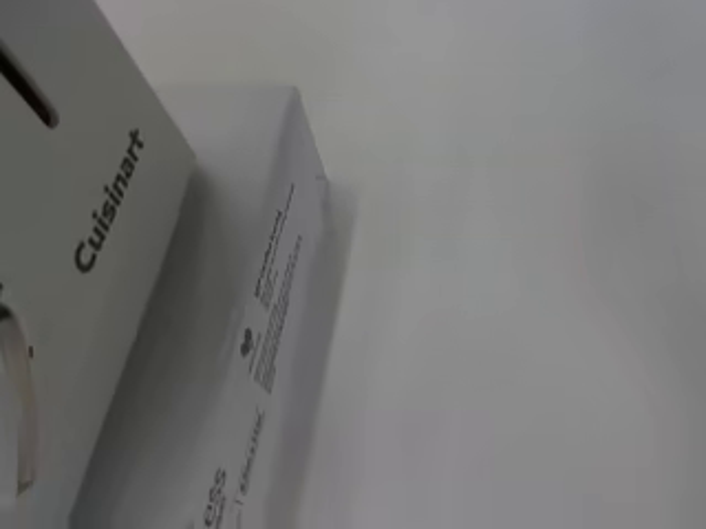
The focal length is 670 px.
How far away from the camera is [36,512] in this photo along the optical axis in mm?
153

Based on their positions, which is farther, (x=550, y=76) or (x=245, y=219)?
(x=550, y=76)

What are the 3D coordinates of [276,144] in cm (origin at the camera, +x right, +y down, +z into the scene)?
(-2.8, -4.2, 23.4)

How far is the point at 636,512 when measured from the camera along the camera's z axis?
0.21 m

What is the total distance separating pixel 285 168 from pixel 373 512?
0.393ft

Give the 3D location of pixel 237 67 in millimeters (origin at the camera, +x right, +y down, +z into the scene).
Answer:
(-59, -98, 332)

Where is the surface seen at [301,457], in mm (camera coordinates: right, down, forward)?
(-19, 67, 233)

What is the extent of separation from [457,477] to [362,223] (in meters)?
0.10

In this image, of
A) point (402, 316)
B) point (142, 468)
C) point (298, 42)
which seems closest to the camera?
point (142, 468)

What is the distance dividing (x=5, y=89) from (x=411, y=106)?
18.7cm

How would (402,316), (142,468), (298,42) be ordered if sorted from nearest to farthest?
(142,468) → (402,316) → (298,42)

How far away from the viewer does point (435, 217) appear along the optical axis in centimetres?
26.5

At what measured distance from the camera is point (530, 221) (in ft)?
0.84

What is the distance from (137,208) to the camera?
188mm

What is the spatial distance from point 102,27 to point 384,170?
0.14 m

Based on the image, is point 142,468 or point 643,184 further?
point 643,184

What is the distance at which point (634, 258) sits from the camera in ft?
0.81

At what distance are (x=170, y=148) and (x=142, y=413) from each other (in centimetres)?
8.0

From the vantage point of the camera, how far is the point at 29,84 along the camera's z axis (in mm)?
148

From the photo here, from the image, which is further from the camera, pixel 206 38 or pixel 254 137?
pixel 206 38

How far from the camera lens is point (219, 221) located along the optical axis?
0.21 meters

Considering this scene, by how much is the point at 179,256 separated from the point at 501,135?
0.14m

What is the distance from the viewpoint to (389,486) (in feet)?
0.71
